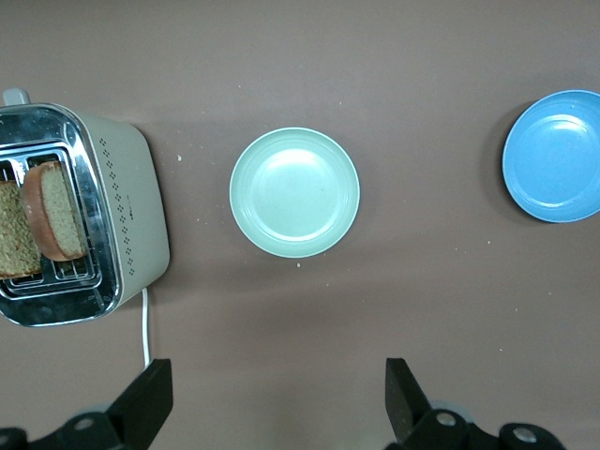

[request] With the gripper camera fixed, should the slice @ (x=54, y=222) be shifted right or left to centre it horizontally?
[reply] Right
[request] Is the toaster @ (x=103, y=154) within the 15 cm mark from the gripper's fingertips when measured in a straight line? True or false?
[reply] False
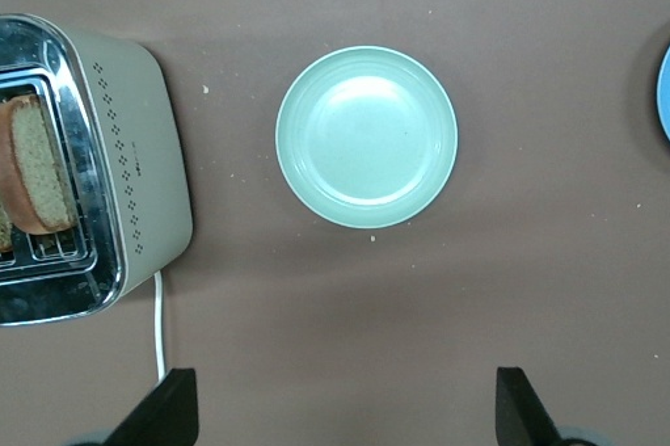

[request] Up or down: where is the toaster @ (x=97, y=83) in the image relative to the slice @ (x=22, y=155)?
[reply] Up
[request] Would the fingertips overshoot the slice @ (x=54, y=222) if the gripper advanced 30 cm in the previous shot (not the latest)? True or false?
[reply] True
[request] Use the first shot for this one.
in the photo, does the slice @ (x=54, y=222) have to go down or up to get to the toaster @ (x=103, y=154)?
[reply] Up
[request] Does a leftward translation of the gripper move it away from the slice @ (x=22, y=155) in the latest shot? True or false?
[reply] False
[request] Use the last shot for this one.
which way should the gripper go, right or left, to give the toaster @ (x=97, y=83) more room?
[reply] Right
